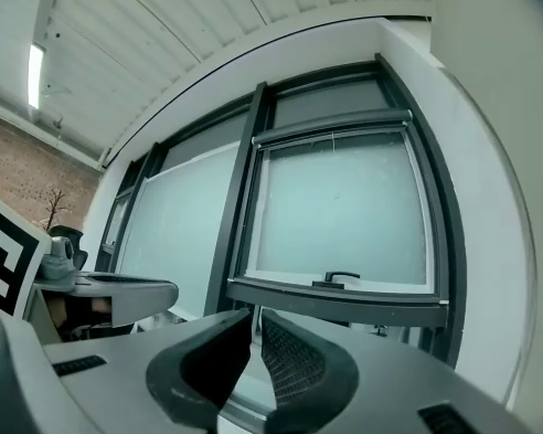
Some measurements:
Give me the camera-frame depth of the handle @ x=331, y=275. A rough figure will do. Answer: 587 mm
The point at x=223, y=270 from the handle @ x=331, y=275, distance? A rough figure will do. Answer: 450 mm
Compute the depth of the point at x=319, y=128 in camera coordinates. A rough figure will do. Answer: 781 mm
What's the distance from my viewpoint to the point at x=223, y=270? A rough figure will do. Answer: 693 mm
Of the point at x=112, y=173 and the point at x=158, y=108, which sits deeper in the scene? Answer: the point at x=112, y=173
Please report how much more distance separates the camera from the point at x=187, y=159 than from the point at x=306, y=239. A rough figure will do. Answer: 837 mm
